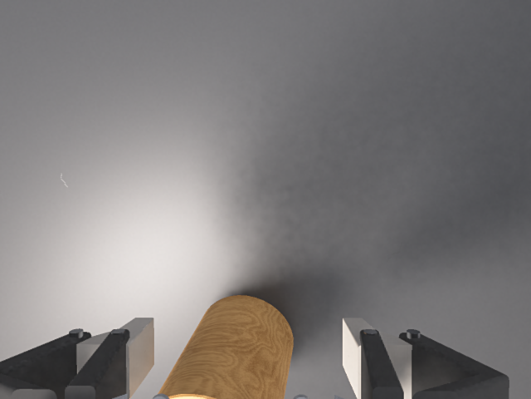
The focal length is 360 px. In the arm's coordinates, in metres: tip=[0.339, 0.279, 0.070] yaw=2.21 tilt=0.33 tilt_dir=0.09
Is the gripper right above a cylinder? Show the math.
Cylinder: at (234, 353)
Going straight down, the gripper lands at: (268, 283)
Gap right in the picture ≈ -0.007 m
Gap up in the picture ≈ -0.009 m
Picture right, in the arm's axes = (cos(yaw), sin(yaw)) = (cos(2.21), sin(2.21)) = (-0.597, 0.803)
Picture up, in the arm's axes = (-sin(yaw), cos(yaw)) = (-0.803, -0.597)
Move = gap right · picture right + gap up · picture up = -0.007 · (-0.597, 0.803) + (-0.009) · (-0.803, -0.597) = (0.011, 0.000) m
Target = tip + move = (0.339, 0.279) + (0.011, 0.000) = (0.350, 0.279) m
Length of the move = √(0.011² + 0.000²) = 0.011 m
Lined up (within 0.02 m)? 0.011 < 0.02, so yes
